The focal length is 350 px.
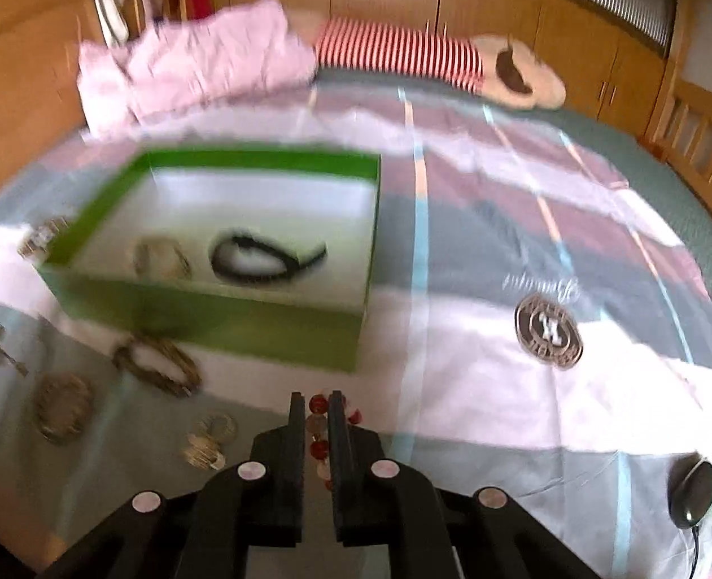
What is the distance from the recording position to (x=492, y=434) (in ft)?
0.733

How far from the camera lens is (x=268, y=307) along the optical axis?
0.200 metres

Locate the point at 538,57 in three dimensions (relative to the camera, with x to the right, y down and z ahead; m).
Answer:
(0.725, -0.893, 0.974)

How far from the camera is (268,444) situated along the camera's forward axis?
0.285 ft

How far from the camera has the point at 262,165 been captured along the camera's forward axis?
1.136 feet

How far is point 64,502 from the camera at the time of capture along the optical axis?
0.467ft

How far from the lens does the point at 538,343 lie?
0.920ft

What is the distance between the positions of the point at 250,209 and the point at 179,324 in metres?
0.184

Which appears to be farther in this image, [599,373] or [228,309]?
[599,373]

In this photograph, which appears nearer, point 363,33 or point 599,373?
point 599,373

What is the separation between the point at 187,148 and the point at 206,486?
1.206 ft

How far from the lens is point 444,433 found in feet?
0.728

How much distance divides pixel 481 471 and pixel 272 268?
9.51 inches

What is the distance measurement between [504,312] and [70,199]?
593mm

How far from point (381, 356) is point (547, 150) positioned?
25.20 inches

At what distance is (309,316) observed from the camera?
20.3 centimetres

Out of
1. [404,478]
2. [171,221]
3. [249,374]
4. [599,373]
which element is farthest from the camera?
[171,221]

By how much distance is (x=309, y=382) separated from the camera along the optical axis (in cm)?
23.9

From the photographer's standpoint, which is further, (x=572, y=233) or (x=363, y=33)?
(x=363, y=33)

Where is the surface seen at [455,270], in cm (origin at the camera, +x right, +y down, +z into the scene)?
(9.8, -1.9, 33.2)

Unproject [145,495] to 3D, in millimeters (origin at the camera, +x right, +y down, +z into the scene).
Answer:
(-47, 47, 58)

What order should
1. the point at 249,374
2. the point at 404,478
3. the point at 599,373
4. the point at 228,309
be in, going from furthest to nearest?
the point at 599,373 > the point at 249,374 > the point at 228,309 > the point at 404,478

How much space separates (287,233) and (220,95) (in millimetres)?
491
